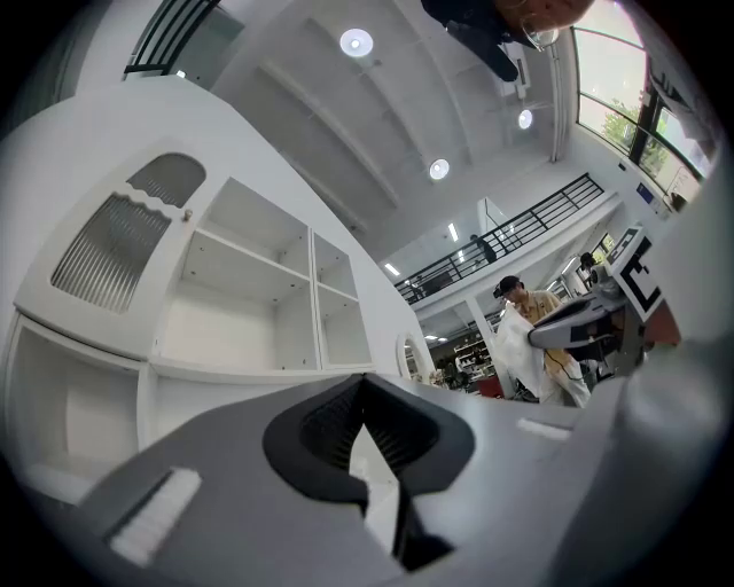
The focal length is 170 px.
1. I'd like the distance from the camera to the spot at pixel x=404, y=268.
5.99 m.
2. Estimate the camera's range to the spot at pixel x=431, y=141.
3.88 m.
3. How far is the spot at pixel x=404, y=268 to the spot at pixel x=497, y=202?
3.82 m.
